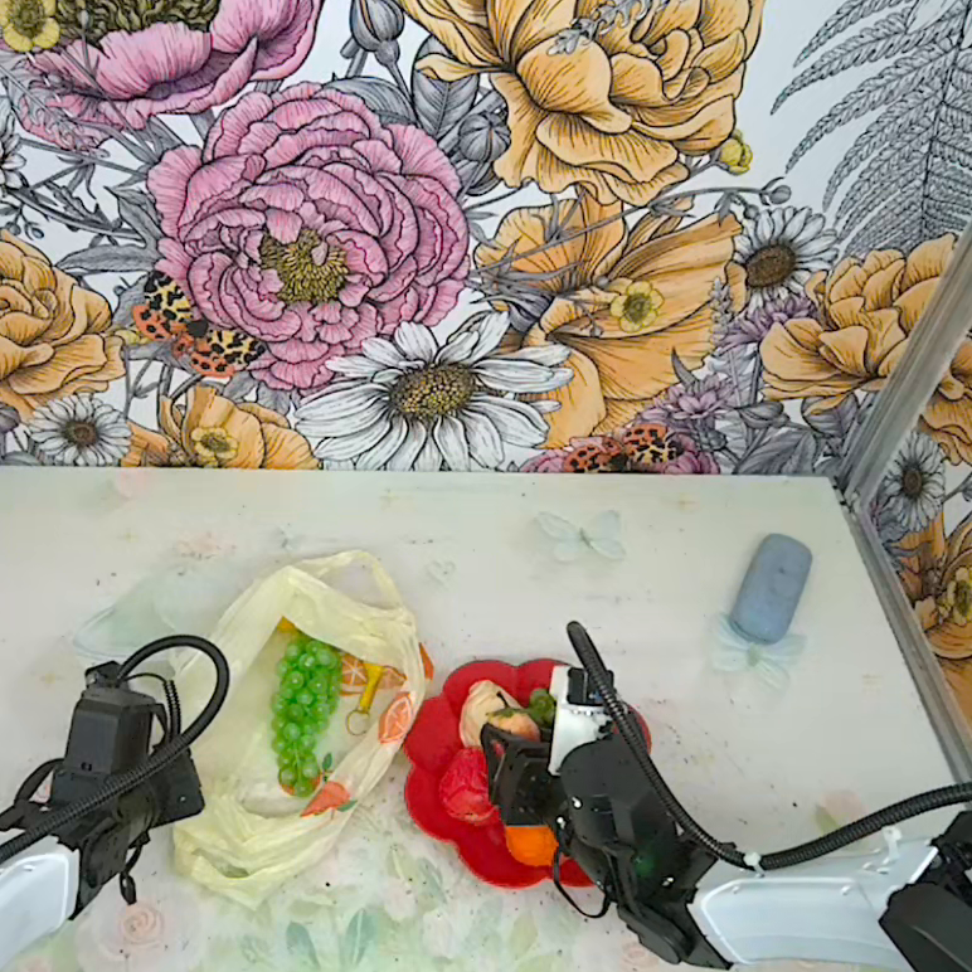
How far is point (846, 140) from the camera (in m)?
0.93
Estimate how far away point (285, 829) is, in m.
0.87
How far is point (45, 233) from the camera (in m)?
1.01
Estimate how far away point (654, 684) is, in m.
1.06
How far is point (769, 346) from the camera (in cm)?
112.9
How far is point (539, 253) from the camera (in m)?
1.03
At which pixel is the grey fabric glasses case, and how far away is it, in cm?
(767, 601), 108.7 cm
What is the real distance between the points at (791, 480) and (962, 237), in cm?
35.3
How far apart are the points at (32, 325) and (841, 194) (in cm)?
89.1
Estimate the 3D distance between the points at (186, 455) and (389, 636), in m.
0.44
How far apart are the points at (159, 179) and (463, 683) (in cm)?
60.0
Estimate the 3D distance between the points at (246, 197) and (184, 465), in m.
0.39
